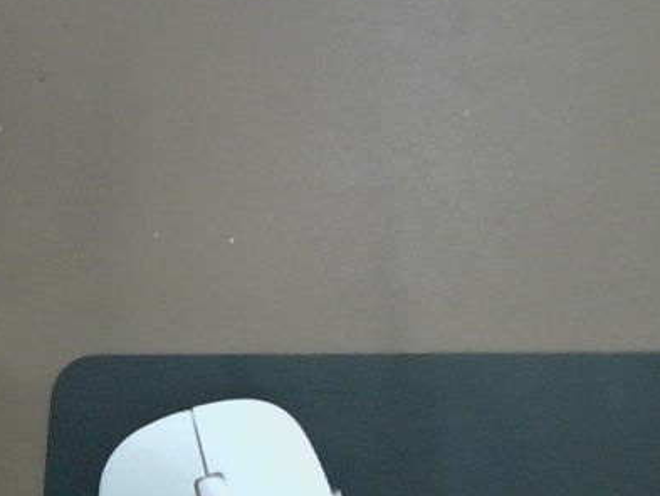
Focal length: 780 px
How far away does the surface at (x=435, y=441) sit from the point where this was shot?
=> 22 centimeters
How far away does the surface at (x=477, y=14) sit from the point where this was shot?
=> 28 centimeters
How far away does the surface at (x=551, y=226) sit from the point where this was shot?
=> 25 centimeters
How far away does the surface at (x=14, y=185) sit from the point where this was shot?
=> 23 centimeters
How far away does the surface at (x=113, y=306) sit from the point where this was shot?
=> 22 centimeters
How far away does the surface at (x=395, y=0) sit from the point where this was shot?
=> 27 centimeters
